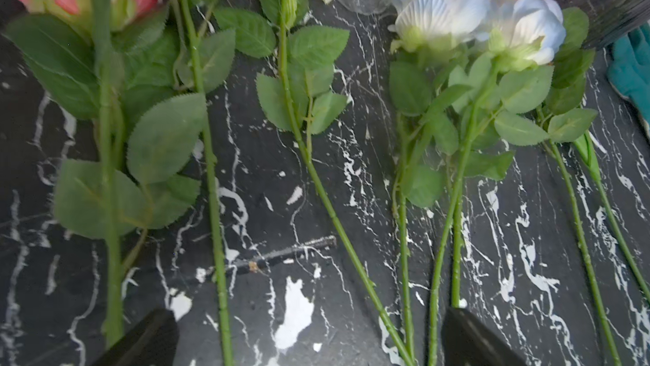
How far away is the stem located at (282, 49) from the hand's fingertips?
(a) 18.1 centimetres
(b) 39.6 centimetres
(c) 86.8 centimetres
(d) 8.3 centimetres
a
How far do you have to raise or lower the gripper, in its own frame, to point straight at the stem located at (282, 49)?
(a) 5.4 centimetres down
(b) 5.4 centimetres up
b
